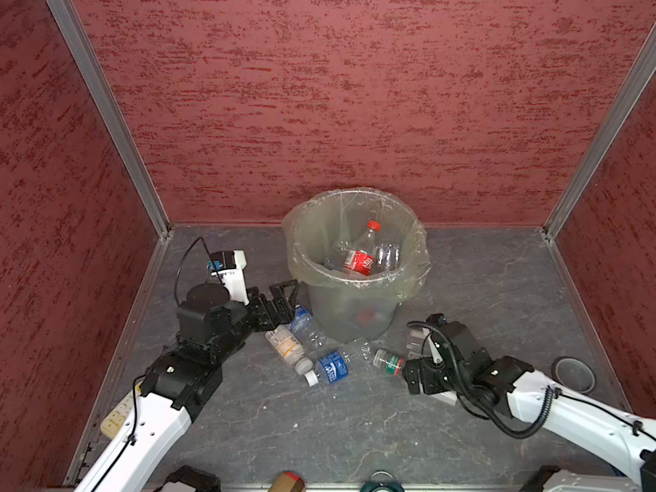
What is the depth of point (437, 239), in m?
1.210
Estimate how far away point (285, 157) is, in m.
1.076
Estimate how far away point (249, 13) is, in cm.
80.7
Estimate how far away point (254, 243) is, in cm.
121.1
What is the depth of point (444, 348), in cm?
68.1
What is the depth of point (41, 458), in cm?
77.8
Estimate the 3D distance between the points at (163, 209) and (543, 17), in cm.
108.0
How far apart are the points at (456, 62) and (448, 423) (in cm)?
77.9
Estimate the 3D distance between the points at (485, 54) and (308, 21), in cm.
37.9
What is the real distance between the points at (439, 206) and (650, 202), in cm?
49.9
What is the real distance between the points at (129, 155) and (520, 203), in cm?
109.1
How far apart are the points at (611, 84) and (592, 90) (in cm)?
3.8
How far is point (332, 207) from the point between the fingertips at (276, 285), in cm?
25.0
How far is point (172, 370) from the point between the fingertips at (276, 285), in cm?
26.1
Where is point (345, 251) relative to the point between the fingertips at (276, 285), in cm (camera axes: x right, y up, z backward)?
13.1, 7.2, -21.9
